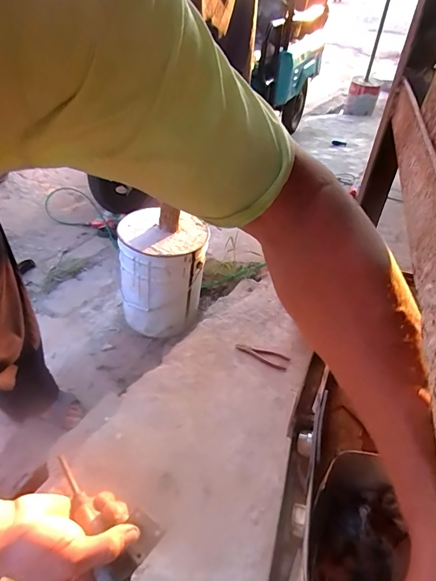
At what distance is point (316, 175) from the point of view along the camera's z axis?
266 mm

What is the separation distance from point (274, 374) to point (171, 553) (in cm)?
49.6

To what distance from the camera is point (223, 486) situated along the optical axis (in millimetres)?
823

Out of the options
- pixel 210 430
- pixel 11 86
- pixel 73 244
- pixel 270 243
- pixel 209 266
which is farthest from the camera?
pixel 73 244

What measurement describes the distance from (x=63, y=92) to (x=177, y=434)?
854mm

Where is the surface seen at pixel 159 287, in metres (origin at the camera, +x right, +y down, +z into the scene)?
(-0.188, -0.008, 1.208)

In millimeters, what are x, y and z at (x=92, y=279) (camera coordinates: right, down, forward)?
(-533, -47, 1602)

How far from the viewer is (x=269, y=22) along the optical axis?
91.34 inches

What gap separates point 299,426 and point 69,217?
1.688m

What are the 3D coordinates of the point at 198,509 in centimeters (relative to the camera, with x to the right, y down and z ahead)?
(-4.0, 45.4, 78.0)

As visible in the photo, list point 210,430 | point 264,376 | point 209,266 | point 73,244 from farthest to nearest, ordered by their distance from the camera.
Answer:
point 73,244, point 209,266, point 264,376, point 210,430

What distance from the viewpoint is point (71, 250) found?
1.799 m

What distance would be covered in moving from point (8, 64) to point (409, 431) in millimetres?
271

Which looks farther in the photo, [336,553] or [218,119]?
[336,553]

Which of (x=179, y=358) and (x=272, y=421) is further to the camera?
(x=179, y=358)

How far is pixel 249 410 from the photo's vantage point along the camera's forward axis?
0.955 metres

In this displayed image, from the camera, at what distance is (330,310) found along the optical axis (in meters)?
0.264

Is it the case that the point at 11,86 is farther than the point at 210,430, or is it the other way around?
the point at 210,430

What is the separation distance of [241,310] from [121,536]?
0.938 meters

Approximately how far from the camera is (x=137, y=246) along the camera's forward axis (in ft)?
3.724

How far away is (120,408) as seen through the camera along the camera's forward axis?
974 millimetres

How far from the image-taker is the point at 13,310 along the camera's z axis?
0.748 m

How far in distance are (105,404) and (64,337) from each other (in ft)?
1.564
